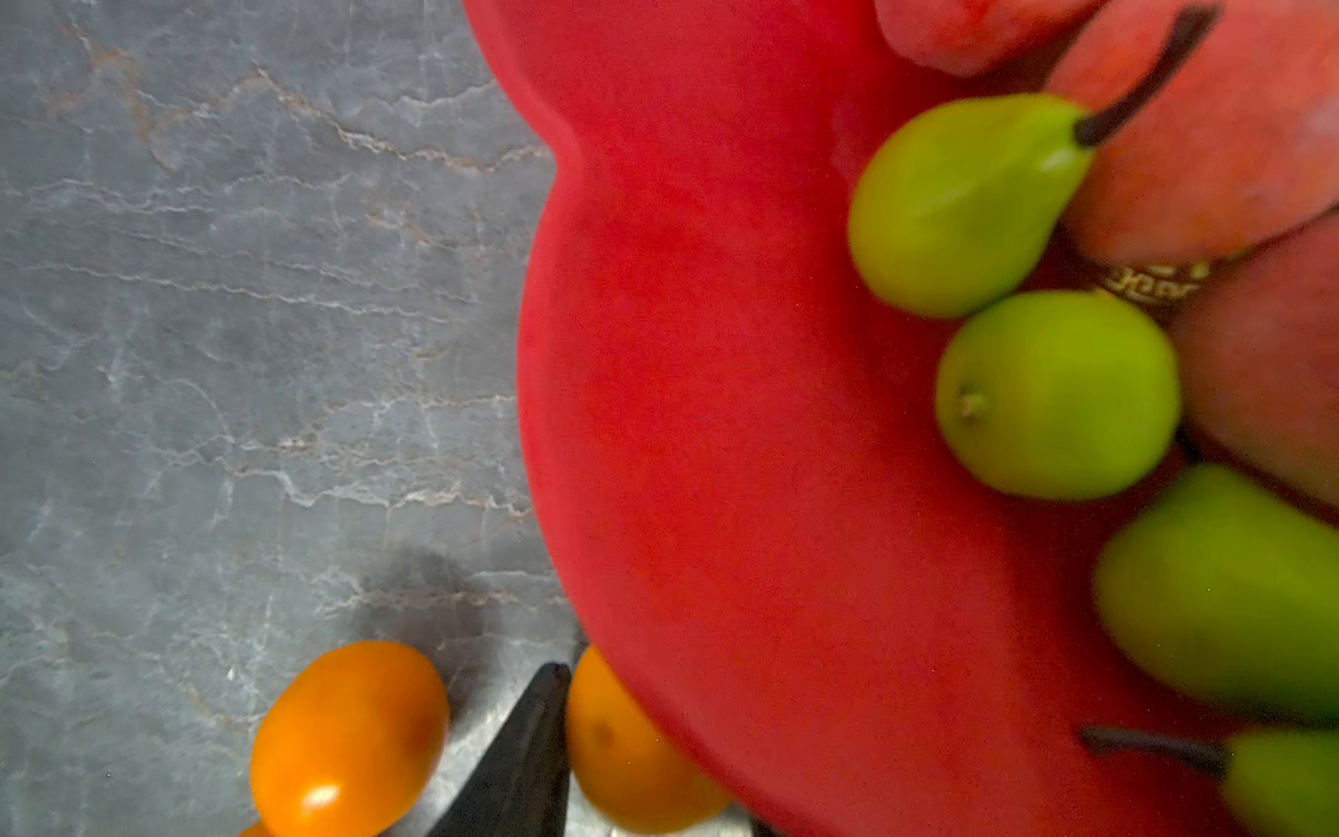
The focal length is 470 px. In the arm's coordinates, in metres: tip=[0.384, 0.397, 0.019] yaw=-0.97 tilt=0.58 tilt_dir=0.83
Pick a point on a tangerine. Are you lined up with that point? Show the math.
Tangerine: pixel (630, 745)
Spot straight below the gripper: (658, 685)
Gap right in the image ≈ -0.001 m
Gap up in the image ≈ 0.000 m
Image right, in the arm's axes = (cos(yaw), sin(yaw)) = (cos(-0.97), sin(-0.97)) = (0.565, -0.825)
Image up, in the arm's axes = (-sin(yaw), cos(yaw)) = (0.825, 0.565)
Move = gap right * image right + gap up * image up = -0.001 * (0.565, -0.825) + 0.000 * (0.825, 0.565) = (-0.001, 0.001) m
Target = tip + move = (0.384, 0.397) + (-0.001, 0.001) = (0.383, 0.398) m
Length of the move = sqrt((-0.001)^2 + 0.001^2) = 0.001 m
Lined up (within 0.02 m)? 0.001 < 0.02, so yes
